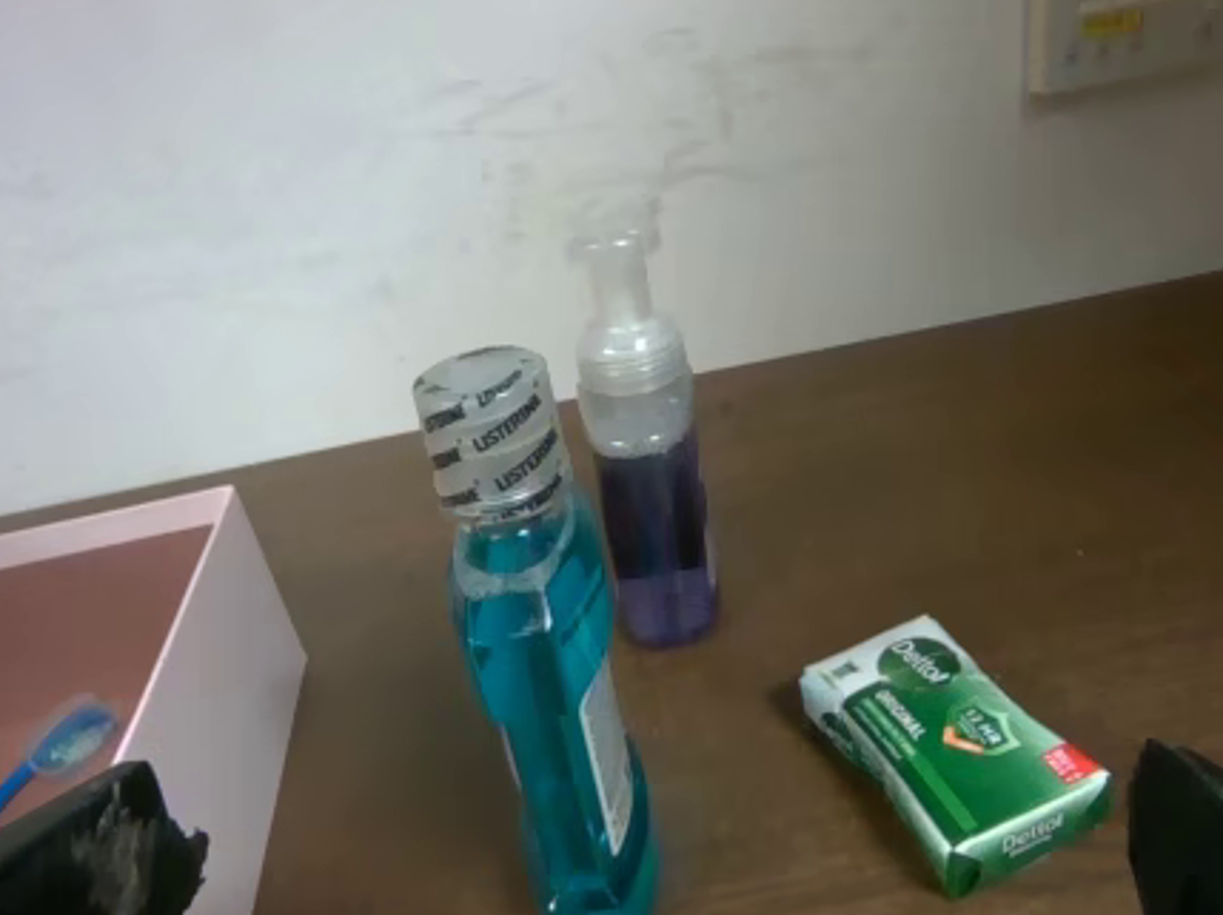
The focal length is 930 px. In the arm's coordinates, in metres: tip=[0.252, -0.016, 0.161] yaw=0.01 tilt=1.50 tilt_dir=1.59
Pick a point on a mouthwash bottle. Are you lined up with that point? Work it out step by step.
Mouthwash bottle: pixel (525, 574)
Spot straight below the gripper: below the picture
Error right in the picture ≈ -0.028 m
Error up in the picture ≈ 0.109 m
Picture right, in the arm's axes = (cos(yaw), sin(yaw)) = (cos(0.01), sin(0.01)) = (1.000, 0.010)
Picture up, in the arm's axes = (-sin(yaw), cos(yaw)) = (-0.010, 1.000)
Move = error right × picture right + error up × picture up = -0.028 × (1.000, 0.010) + 0.109 × (-0.010, 1.000) = (-0.029, 0.109) m
New position = tip + move = (0.252, -0.016) + (-0.029, 0.109) = (0.223, 0.093) m
Length of the move = √((-0.029)² + 0.109²) = 0.113 m
Lined up (within 0.02 m)? 0.113 ≥ 0.02, so no
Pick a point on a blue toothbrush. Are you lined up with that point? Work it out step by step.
Blue toothbrush: pixel (78, 736)
Spot straight below the gripper: below the picture
Error right in the picture ≈ -0.258 m
Error up in the picture ≈ 0.220 m
Picture right, in the arm's axes = (cos(yaw), sin(yaw)) = (cos(0.01), sin(0.01)) = (1.000, 0.010)
Picture up, in the arm's axes = (-sin(yaw), cos(yaw)) = (-0.010, 1.000)
Move = error right × picture right + error up × picture up = -0.258 × (1.000, 0.010) + 0.220 × (-0.010, 1.000) = (-0.260, 0.217) m
New position = tip + move = (0.252, -0.016) + (-0.260, 0.217) = (-0.008, 0.201) m
Length of the move = √((-0.260)² + 0.217²) = 0.339 m
Lined up (within 0.02 m)? 0.339 ≥ 0.02, so no
